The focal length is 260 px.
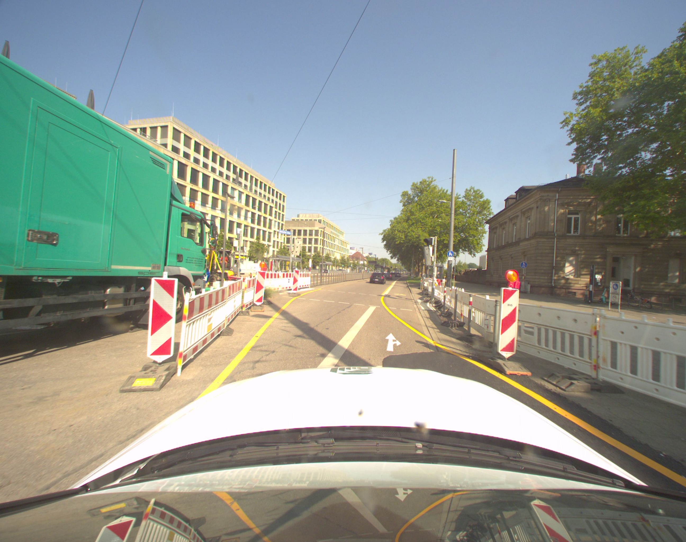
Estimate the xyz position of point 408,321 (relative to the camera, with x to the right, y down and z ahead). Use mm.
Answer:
(1728, 1485, 7355)

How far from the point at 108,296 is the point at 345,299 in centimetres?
789

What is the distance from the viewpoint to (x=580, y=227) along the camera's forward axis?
75.8 feet

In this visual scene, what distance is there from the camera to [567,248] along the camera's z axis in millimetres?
23081

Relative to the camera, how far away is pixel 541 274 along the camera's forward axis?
23.6 m

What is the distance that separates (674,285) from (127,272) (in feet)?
116

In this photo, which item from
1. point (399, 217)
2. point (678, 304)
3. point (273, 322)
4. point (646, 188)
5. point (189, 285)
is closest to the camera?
point (189, 285)

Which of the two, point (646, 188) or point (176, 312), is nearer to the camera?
point (176, 312)

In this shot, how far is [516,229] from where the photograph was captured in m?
30.0

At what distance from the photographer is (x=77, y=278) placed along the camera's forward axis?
3995mm

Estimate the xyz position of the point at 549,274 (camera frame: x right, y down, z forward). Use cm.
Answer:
(1839, 41, 2342)

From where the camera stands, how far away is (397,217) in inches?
1725

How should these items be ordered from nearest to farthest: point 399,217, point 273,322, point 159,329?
point 159,329 < point 273,322 < point 399,217

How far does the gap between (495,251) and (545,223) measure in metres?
12.4

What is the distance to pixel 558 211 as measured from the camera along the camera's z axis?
23.3 meters

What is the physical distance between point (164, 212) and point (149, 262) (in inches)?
43.0

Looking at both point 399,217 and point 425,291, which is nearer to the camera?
point 425,291

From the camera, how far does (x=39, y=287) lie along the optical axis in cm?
370

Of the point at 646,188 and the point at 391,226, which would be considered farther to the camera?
the point at 391,226

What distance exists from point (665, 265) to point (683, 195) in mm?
12170

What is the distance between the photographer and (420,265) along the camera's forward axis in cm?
7392

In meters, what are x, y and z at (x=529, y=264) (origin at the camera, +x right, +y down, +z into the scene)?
(16.95, -0.49, 24.01)

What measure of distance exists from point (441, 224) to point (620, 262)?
19.6 metres
